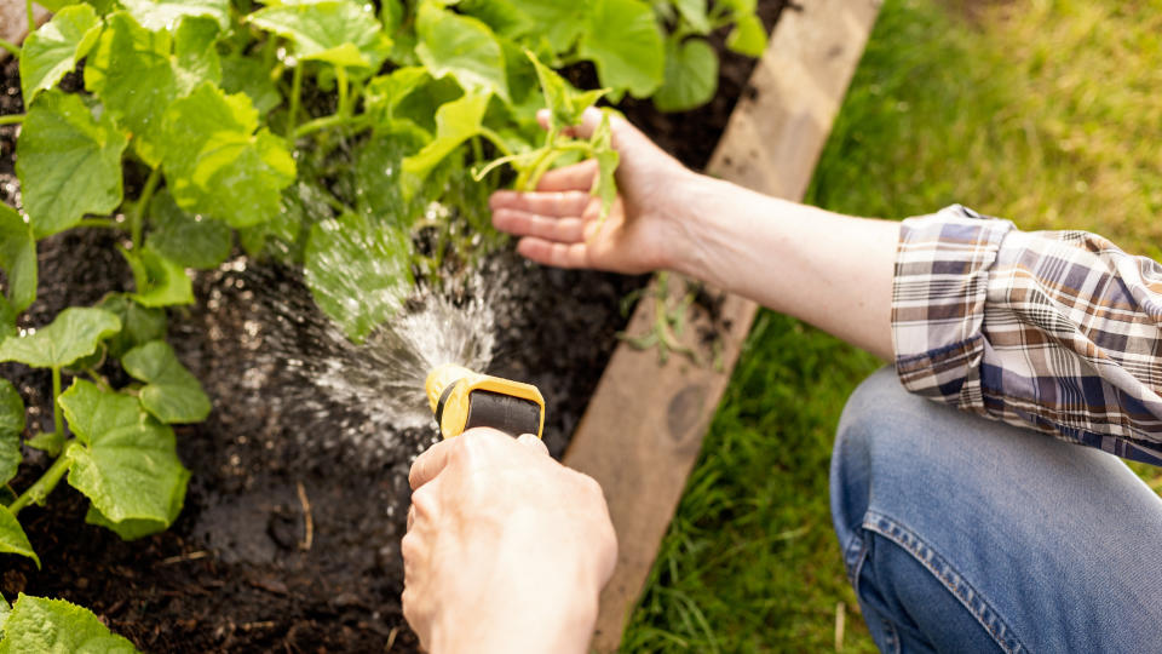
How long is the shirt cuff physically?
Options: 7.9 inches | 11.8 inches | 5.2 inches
5.2 inches
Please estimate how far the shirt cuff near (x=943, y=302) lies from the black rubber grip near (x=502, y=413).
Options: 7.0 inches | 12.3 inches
12.3 inches
